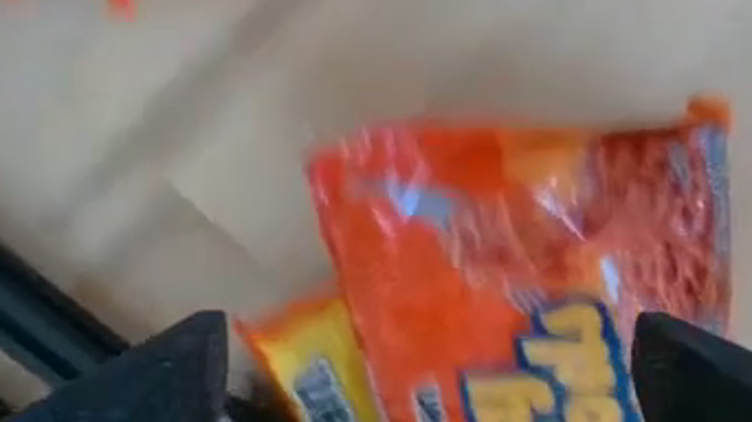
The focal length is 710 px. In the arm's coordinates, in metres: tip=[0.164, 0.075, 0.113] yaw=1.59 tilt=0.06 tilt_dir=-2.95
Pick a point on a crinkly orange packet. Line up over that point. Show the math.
Crinkly orange packet: at (513, 236)
Spot straight below the gripper: (405, 208)
Gap right in the image ≈ 0.027 m
Gap up in the image ≈ -0.007 m
Image right, in the arm's axes = (cos(yaw), sin(yaw)) = (cos(1.59), sin(1.59)) = (-0.019, 1.000)
Image up, in the arm's axes = (-sin(yaw), cos(yaw)) = (-1.000, -0.019)
Move = gap right × image right + gap up × image up = 0.027 × (-0.019, 1.000) + (-0.007) × (-1.000, -0.019) = (0.006, 0.027) m
New position = tip + move = (0.164, 0.075) + (0.006, 0.027) = (0.170, 0.102) m
Distance to move = √(0.006² + 0.027²) = 0.028 m
Lined up already (within 0.02 m)? 0.028 ≥ 0.02, so no
